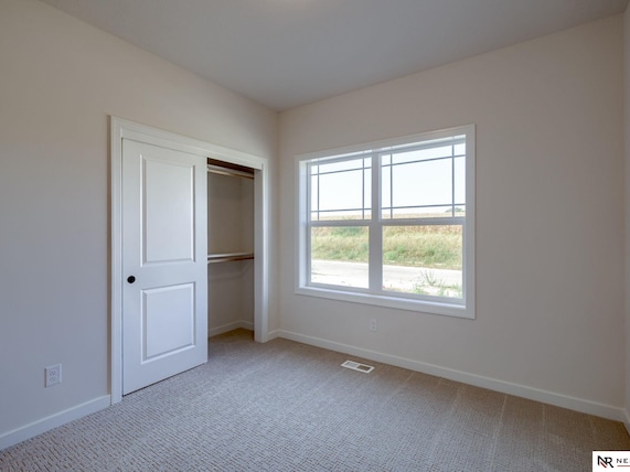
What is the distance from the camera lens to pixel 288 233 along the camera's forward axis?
3791 millimetres

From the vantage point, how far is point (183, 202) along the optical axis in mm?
2890

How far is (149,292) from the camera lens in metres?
2.66

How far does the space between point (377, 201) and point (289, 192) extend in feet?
3.52

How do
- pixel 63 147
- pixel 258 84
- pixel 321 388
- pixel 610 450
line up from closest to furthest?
pixel 610 450 → pixel 63 147 → pixel 321 388 → pixel 258 84

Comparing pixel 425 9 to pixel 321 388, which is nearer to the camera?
pixel 425 9

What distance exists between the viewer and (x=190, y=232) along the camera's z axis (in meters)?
2.95

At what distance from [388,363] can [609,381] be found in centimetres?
160

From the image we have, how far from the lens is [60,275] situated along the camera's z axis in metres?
2.13

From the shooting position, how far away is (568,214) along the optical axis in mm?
2247

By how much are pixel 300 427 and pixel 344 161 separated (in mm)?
2559

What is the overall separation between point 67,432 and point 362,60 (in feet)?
11.2

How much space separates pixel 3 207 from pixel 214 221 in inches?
85.2

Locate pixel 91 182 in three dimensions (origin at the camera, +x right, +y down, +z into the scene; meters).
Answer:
(-1.58, -0.38, 2.28)

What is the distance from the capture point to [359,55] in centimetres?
262

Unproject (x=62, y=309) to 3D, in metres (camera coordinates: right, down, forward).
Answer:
(-1.68, 0.49, 2.14)

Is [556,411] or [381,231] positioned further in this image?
[381,231]

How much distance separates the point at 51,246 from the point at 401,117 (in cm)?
292

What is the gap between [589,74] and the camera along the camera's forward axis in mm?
2173

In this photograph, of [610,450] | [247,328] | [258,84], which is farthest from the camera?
[247,328]

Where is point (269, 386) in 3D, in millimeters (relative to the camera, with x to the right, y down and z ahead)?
(-368, 1230, 2616)

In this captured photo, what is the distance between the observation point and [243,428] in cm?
206

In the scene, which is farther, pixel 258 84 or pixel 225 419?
pixel 258 84
